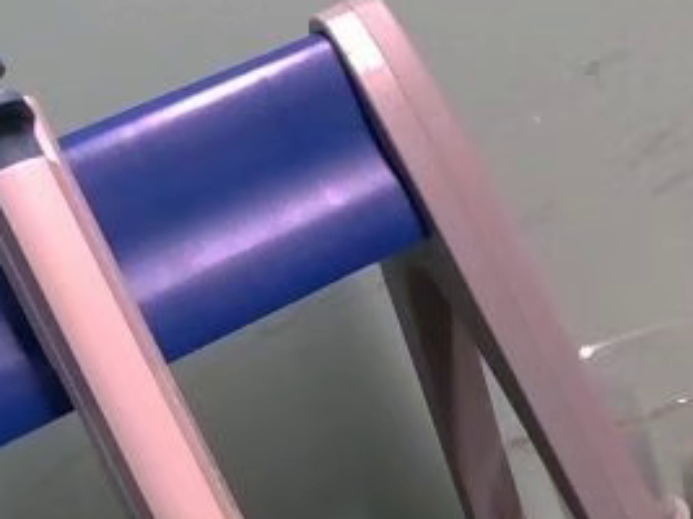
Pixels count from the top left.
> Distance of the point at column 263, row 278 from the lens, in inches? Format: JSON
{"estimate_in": 10.5}
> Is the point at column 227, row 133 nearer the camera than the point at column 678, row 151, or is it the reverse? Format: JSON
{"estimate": "point at column 227, row 133"}
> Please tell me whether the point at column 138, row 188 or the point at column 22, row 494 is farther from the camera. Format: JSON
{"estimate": "point at column 22, row 494"}
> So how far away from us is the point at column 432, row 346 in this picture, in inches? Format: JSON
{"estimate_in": 15.2}
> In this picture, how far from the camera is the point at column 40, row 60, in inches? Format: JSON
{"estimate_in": 16.0}
